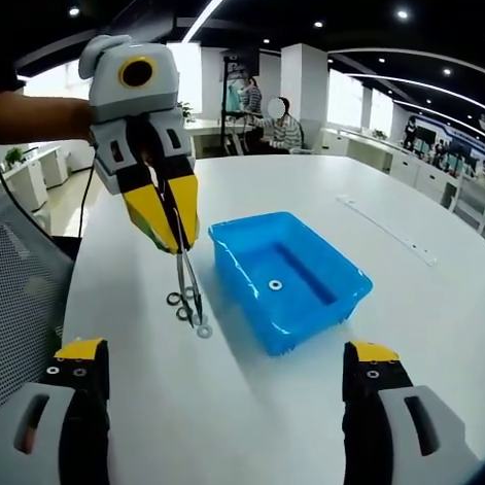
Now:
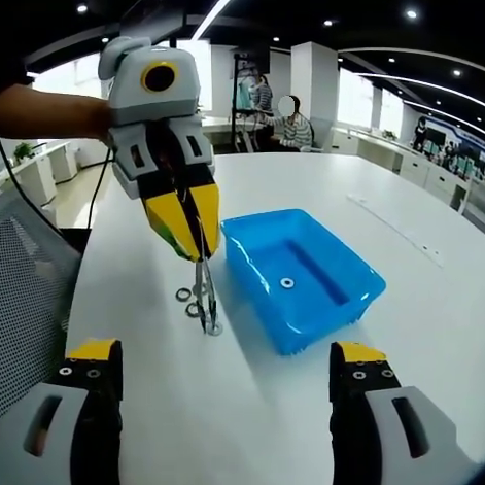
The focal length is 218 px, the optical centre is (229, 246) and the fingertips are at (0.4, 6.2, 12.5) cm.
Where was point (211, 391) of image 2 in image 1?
[202, 392]
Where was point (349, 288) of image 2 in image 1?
[337, 289]
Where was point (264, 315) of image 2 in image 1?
[252, 317]
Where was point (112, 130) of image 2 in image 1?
[93, 127]
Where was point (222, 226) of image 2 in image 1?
[211, 230]
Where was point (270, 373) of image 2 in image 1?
[260, 373]
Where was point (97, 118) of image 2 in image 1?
[78, 118]
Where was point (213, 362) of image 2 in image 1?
[203, 364]
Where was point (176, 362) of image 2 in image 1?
[167, 365]
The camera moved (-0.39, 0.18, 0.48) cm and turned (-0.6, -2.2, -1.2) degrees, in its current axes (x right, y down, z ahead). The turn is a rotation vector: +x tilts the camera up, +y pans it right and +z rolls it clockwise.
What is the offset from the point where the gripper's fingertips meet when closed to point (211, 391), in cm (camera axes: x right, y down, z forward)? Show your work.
Same point in image 1: (202, 392)
Lens distortion: too large to triangulate
Estimated depth ≈ 15.0 cm
Right of the camera ≈ -1.5 cm
Down from the camera ≈ 11.9 cm
Offset = (right, down, depth) - fingertips = (-1.5, 11.9, 15.0) - (0.4, 6.2, 12.5) = (-1.9, 5.7, 2.5) cm
Is that point where the fingertips would close? no
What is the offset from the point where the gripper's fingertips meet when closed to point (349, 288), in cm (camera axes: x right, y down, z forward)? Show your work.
Same point in image 1: (337, 289)
Lens distortion: too large to triangulate
Estimated depth ≈ 21.8 cm
Right of the camera ≈ 13.7 cm
Down from the camera ≈ 4.8 cm
Offset = (right, down, depth) - fingertips = (13.7, 4.8, 21.8) - (0.4, 6.2, 12.5) = (13.3, -1.4, 9.3) cm
Is that point where the fingertips would close? no
